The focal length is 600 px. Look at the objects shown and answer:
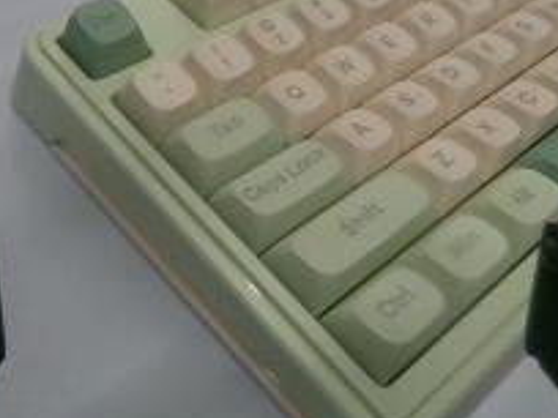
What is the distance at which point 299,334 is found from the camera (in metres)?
0.124

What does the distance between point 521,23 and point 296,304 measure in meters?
0.125

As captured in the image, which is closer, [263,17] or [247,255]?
[247,255]

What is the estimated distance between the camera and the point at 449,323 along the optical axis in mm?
129

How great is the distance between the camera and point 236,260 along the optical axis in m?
0.130

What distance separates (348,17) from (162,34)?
5.4 cm

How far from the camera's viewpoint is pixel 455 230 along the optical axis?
0.140 metres

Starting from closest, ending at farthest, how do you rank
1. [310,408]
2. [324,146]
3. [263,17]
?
1. [310,408]
2. [324,146]
3. [263,17]

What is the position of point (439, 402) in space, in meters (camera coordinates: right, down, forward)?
(0.031, 0.038, 0.121)

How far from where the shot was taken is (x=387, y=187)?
14.3cm

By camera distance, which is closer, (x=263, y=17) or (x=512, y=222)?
(x=512, y=222)

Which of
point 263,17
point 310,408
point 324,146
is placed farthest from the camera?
point 263,17

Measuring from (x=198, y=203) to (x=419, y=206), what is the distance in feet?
0.166

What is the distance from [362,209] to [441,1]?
0.092 m

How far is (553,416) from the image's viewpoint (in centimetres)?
14.6

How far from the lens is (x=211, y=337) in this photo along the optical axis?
0.144 m

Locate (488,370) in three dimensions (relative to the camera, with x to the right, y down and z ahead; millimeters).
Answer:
(43, 34, 129)

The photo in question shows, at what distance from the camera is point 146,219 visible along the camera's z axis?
0.145 m

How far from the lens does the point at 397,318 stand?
123mm

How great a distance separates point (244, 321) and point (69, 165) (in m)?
0.074

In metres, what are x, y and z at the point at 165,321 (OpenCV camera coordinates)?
(-0.028, 0.028, 0.145)

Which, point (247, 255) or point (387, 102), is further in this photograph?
point (387, 102)
